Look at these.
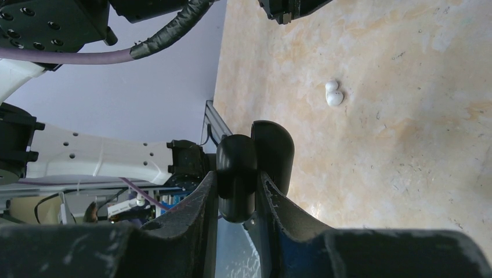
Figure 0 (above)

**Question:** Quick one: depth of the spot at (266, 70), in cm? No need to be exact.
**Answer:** 42

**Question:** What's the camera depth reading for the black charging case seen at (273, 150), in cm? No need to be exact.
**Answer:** 14

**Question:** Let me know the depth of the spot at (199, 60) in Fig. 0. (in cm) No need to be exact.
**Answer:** 71

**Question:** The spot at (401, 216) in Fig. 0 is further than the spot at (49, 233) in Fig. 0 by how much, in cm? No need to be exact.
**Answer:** 17

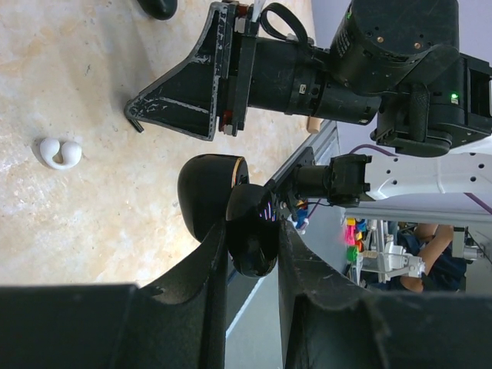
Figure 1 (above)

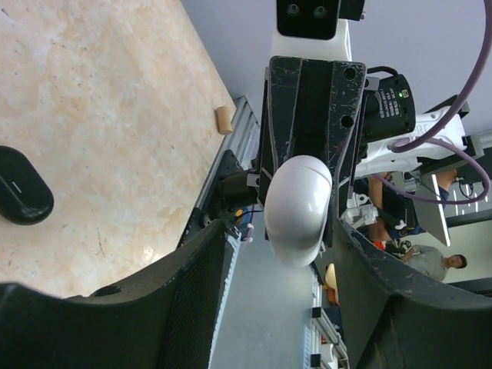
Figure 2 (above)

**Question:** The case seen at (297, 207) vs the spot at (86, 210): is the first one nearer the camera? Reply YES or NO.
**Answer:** YES.

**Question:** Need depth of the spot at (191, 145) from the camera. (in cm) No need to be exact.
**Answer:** 55

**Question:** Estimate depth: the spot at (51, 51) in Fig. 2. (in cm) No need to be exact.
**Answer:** 36

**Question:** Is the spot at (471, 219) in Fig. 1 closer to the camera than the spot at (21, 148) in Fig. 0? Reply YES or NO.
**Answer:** NO.

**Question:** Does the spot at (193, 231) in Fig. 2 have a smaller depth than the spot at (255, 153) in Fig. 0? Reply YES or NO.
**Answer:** NO.

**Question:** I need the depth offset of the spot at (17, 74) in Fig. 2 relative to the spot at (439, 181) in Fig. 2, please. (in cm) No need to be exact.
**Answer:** -65

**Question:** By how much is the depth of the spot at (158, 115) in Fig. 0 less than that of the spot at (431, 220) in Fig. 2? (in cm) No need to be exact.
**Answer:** 34

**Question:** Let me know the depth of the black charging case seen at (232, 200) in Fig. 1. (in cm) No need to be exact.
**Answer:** 13

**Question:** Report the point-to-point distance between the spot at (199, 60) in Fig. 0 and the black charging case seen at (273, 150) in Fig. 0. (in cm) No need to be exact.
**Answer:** 63

